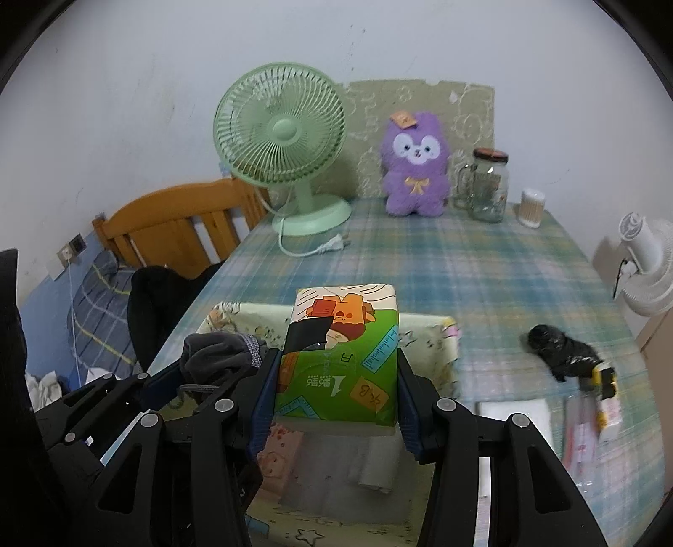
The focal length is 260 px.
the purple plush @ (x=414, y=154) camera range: 42 cm.
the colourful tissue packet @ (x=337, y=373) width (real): 5 cm.
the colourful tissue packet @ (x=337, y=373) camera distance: 10 cm.
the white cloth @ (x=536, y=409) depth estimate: 16 cm.
